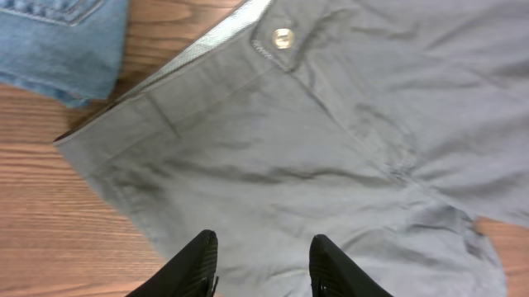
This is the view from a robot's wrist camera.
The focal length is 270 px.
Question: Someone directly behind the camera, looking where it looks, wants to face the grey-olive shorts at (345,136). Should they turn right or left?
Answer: right

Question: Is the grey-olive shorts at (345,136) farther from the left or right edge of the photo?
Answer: left

